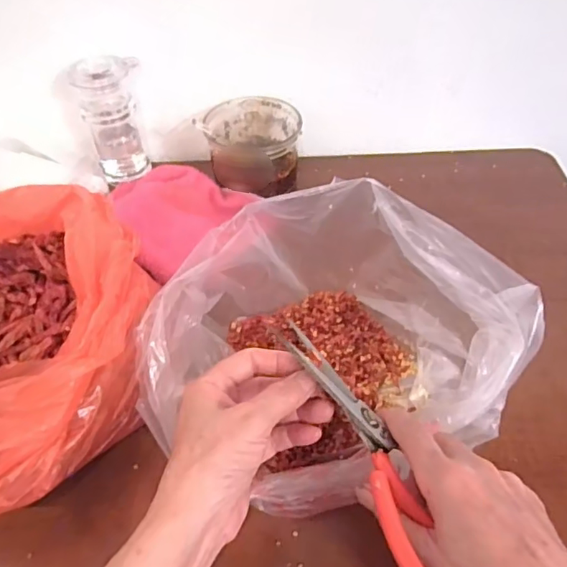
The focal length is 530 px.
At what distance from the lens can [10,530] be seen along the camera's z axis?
0.36 meters

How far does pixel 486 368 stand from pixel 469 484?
88 mm

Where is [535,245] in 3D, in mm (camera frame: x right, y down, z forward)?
(256, -39, 538)

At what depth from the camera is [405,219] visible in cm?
38.4

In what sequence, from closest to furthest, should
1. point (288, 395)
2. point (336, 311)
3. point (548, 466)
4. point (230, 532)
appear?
point (230, 532) → point (288, 395) → point (548, 466) → point (336, 311)

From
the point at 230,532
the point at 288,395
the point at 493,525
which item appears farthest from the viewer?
the point at 288,395

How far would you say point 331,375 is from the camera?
0.34 m

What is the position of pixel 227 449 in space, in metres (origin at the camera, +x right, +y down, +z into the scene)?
(-0.029, 0.087, 0.279)

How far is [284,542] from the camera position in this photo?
1.157ft

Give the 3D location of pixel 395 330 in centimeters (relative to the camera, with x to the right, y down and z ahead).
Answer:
(9.7, 4.1, 45.9)

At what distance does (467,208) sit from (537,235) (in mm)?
78

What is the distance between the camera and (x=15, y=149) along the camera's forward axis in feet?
2.03

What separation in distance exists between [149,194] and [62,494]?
301 millimetres

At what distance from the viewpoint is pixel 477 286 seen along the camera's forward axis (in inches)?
14.08

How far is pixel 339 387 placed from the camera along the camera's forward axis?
338mm

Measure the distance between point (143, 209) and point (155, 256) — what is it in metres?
0.07

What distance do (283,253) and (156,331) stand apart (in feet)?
0.49

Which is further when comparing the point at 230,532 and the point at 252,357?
the point at 252,357

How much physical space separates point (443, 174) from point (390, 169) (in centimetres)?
6.4

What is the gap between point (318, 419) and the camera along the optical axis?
0.34 metres

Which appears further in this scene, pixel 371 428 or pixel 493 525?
pixel 371 428

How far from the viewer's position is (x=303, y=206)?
1.333 ft
